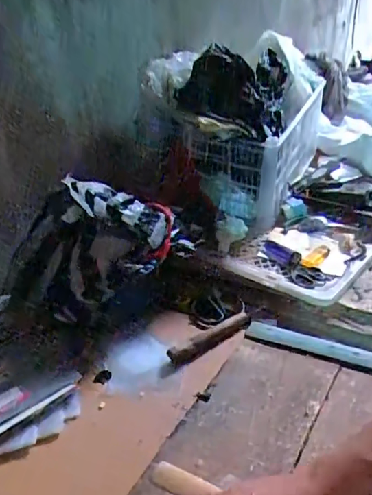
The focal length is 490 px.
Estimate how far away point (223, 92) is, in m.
0.851
